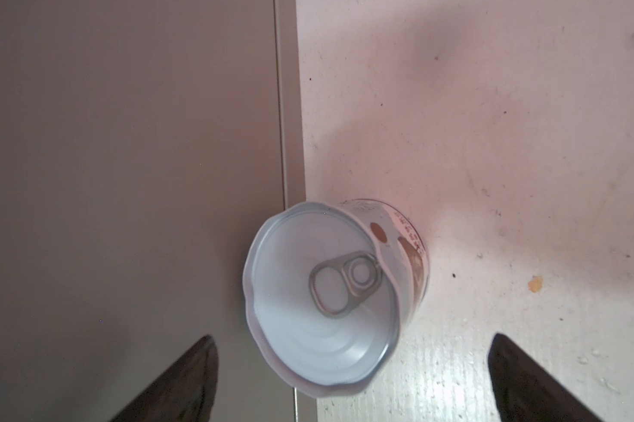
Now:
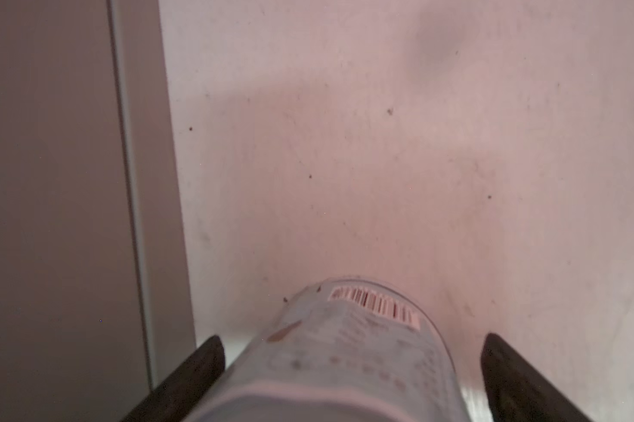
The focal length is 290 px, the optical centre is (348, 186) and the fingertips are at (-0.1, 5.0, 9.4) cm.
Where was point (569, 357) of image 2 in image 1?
[560, 227]
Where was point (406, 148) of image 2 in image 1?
[446, 82]
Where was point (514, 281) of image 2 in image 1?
[521, 171]
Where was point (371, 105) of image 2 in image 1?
[424, 55]
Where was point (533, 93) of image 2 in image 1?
[543, 36]
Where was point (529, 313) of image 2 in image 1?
[531, 194]
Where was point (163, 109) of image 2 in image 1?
[295, 67]
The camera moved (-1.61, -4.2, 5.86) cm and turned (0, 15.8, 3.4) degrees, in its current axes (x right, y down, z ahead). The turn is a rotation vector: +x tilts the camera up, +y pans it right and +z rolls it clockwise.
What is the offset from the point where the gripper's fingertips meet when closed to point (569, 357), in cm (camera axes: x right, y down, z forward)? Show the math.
Same point in image 1: (560, 227)
Lens distortion: small
Corrected for the turn = (560, 227) rotated by (0, -15.8, -3.4) degrees = (457, 213)
Disparity in y = 213 - 357 = -144 px
Pixels from centre = 213 - 186 = 27 px
Depth = (focal length * move down - pixels from centre * move ahead) / disparity = (290 * (-4.2) - 27 * 5.86) / (-144) = (-1218 - 158.22) / (-144) = -1376.22 / (-144) = 9.6 cm
Right of the camera ≈ 7.3 cm
Down from the camera ≈ 5.3 cm
From the fingertips = (right, down, depth) - fingertips = (7.3, 5.3, 9.6) - (-0.1, 5.0, 9.4) = (7.4, 0.3, 0.2) cm
Is that point where the fingertips would close? no
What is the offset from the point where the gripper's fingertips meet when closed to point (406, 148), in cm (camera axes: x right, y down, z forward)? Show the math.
Same point in image 1: (446, 82)
Lens distortion: small, but non-square pixels can throw off triangulation
Depth ≈ 10.7 cm
Right of the camera = (x - centre x) * depth / focal length = (406 - 348) * 10.7 / 290 = 2.1 cm
Down from the camera = (y - centre y) * depth / focal length = (148 - 186) * 10.7 / 290 = -1.4 cm
From the fingertips = (right, down, depth) - fingertips = (2.1, -1.4, 10.7) - (-0.1, 5.0, 9.4) = (2.2, -6.4, 1.3) cm
Is that point where the fingertips would close? no
